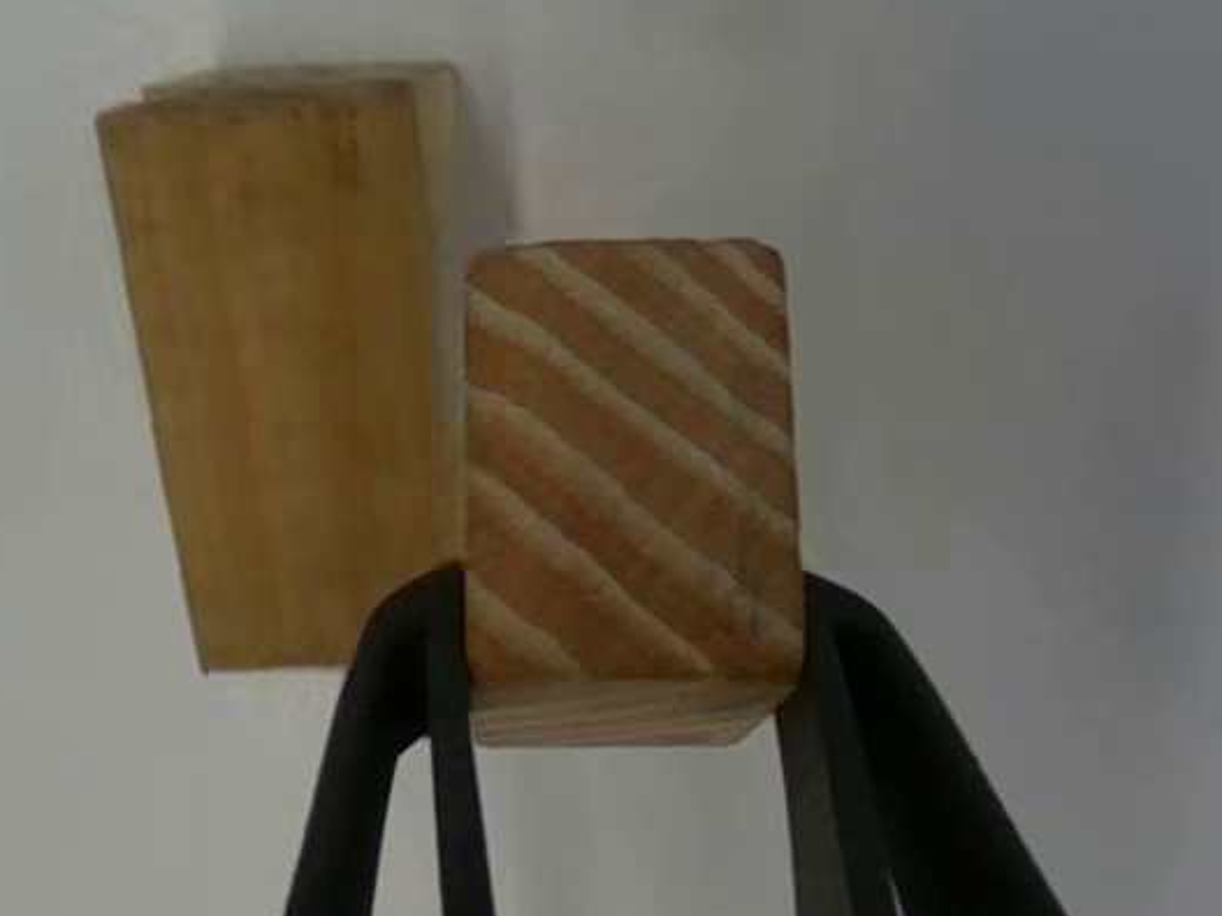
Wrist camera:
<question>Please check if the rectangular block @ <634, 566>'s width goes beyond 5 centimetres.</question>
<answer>No</answer>
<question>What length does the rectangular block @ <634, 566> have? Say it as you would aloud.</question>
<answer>Four centimetres</answer>
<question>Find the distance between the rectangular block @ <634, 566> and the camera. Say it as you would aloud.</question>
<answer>Eleven centimetres</answer>
